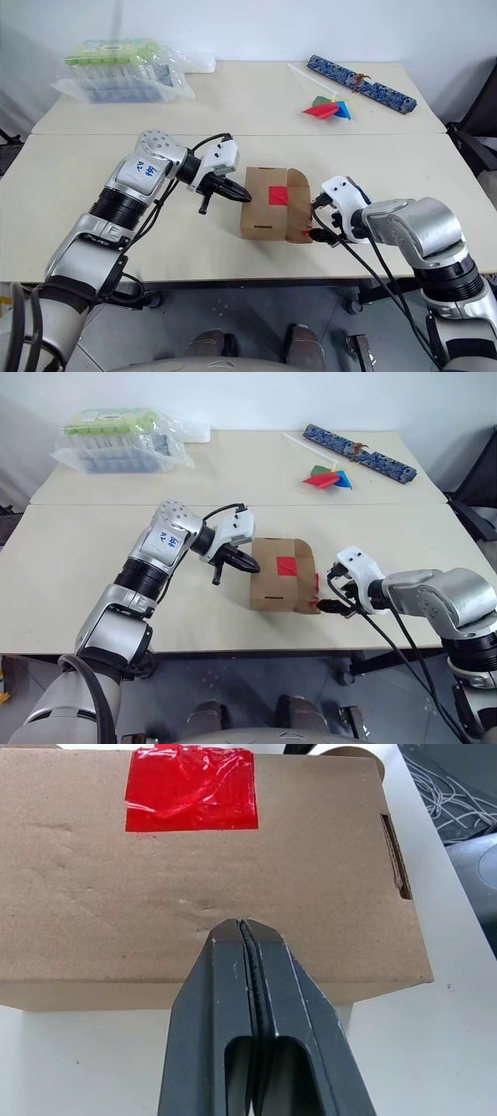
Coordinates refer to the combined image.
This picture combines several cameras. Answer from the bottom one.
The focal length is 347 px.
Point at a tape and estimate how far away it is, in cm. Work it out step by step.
Location: (190, 788)
Edges: (126, 787), (254, 787)
Apparent size = 254 - 126 = 128 px
Actual size ≈ 4.7 cm
Distance = focal length × actual size / apparent size = 347 × 4.7 / 128 = 12.7 cm
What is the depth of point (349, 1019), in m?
0.126
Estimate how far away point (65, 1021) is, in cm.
13.4
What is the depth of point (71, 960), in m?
0.101
